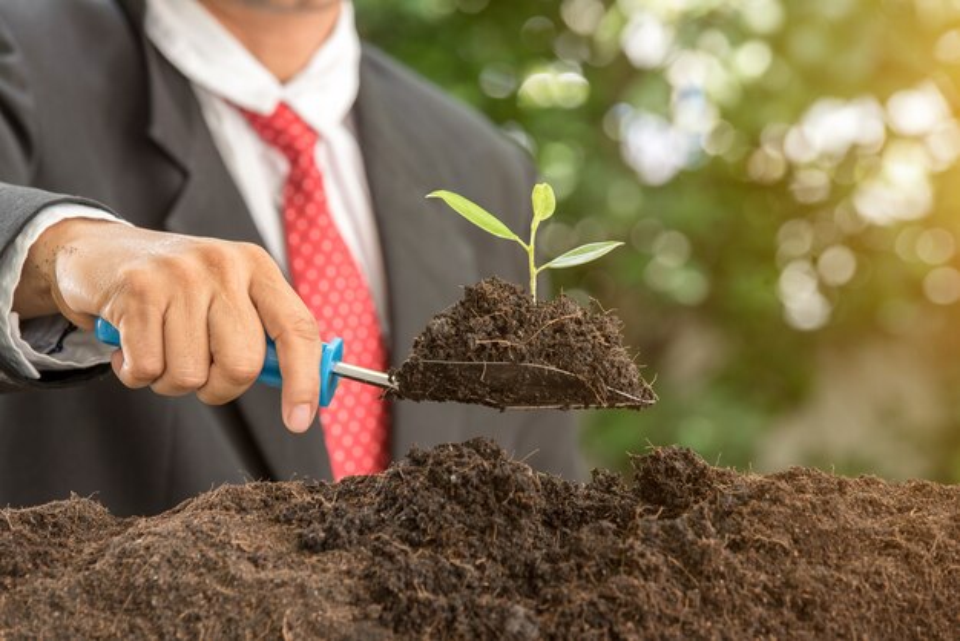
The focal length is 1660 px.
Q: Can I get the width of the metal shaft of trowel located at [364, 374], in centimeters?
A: 0.7
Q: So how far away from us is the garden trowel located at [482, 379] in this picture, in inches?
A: 29.6
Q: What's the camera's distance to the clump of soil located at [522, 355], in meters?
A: 0.746
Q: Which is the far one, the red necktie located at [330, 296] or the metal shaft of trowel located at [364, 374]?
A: red necktie
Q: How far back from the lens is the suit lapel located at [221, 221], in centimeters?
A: 111.8
